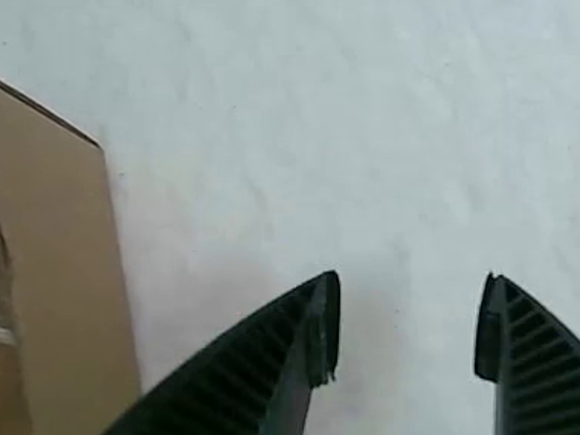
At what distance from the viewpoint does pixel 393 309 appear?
0.18m

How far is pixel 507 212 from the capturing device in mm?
173

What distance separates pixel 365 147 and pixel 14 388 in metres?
0.12

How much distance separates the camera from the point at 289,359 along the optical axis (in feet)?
0.38

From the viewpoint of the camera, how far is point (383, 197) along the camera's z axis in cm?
18.5

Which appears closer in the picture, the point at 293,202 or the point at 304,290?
the point at 304,290

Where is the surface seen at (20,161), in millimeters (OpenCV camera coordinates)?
(-60, -13, 165)

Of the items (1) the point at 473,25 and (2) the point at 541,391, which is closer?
(2) the point at 541,391

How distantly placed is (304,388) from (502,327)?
0.125ft

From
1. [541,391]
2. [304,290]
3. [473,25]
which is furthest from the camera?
[473,25]

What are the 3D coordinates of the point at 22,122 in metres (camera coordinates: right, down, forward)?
(-0.062, -0.022, 0.170)

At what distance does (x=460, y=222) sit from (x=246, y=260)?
2.37 inches

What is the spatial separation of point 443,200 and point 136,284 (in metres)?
0.09

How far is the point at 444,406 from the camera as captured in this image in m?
0.16

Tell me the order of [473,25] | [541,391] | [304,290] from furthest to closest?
[473,25] → [304,290] → [541,391]

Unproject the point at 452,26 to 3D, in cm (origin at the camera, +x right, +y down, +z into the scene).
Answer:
(4.6, -5.4, 19.2)

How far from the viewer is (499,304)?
0.12 m

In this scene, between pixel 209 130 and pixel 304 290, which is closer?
pixel 304 290

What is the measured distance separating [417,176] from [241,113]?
0.06m

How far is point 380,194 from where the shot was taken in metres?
0.19

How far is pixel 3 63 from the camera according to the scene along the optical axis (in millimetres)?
230

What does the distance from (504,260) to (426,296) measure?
2.2 centimetres

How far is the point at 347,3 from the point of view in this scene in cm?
20.5
